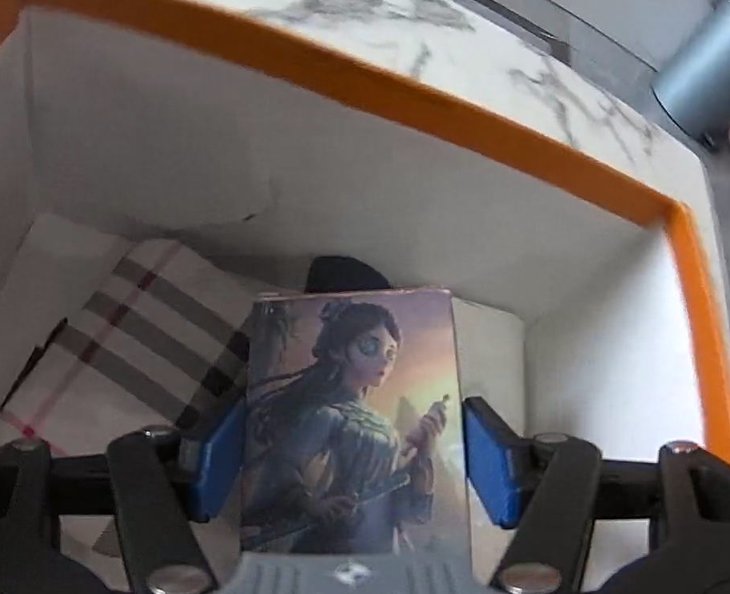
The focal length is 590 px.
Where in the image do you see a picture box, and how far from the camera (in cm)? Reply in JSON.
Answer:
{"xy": [359, 423], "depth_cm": 13.2}

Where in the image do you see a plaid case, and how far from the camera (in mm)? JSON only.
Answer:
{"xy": [159, 335], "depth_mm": 189}

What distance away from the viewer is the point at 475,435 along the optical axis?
12.4 centimetres

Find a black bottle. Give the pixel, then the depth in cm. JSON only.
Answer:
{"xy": [347, 275], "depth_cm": 21.4}

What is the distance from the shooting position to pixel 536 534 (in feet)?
0.23

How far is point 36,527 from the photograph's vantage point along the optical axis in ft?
0.20

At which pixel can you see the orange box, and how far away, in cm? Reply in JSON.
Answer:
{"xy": [335, 63], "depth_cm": 14.9}

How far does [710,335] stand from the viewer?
152 mm

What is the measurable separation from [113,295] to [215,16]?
9.8 centimetres

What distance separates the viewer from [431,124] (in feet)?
0.54

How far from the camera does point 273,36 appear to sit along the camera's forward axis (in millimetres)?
143

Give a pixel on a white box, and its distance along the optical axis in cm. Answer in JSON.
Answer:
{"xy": [495, 327], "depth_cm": 23.3}

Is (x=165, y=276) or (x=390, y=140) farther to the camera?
(x=165, y=276)

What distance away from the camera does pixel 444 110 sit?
158 mm

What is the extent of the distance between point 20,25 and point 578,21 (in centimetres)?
164.3

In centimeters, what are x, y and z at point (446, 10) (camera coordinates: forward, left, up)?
(40.5, -6.1, 21.0)

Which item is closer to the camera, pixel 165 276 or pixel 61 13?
pixel 61 13

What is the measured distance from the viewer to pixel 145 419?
0.18 meters

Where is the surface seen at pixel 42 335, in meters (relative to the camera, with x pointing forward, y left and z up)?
(0.191, 0.114, -0.015)

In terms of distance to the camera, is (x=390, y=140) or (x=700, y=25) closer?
(x=390, y=140)

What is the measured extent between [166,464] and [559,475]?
6.3 cm
